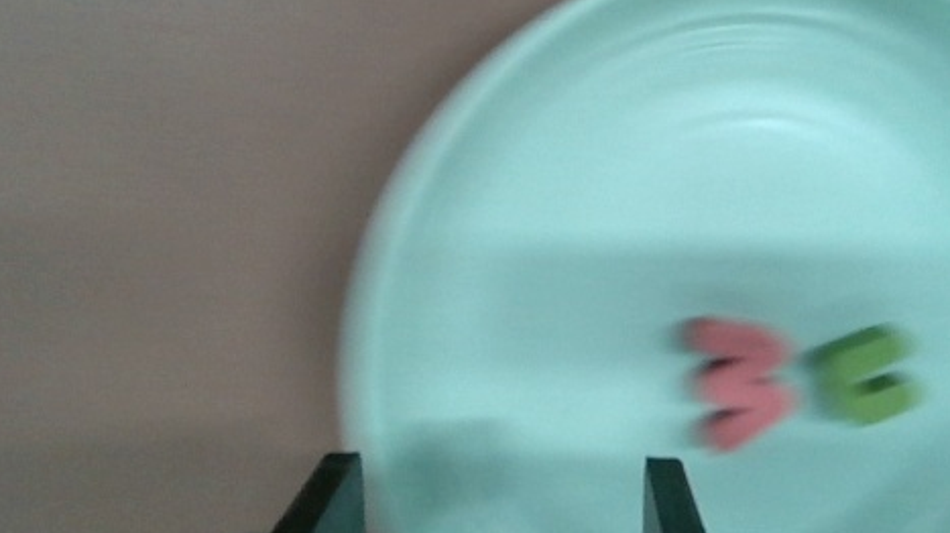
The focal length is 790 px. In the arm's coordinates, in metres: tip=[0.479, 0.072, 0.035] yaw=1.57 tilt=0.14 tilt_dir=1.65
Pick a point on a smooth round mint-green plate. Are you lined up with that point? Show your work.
Smooth round mint-green plate: pixel (812, 141)
Going straight down, the gripper lands at: (495, 434)
Gap right in the picture: about 0.082 m
Gap up in the picture: about 0.072 m
Picture right, in the arm's axes = (cos(yaw), sin(yaw)) = (cos(1.57), sin(1.57)) = (0.001, 1.000)
Picture up, in the arm's axes = (-sin(yaw), cos(yaw)) = (-1.000, 0.001)
Move = gap right * picture right + gap up * picture up = 0.082 * (0.001, 1.000) + 0.072 * (-1.000, 0.001) = (-0.072, 0.082) m
Goal = tip + move = (0.479, 0.072) + (-0.072, 0.082) = (0.407, 0.154) m
Length of the move = sqrt((-0.072)^2 + 0.082^2) = 0.109 m
Lined up (within 0.02 m)? 0.109 >= 0.02, so no
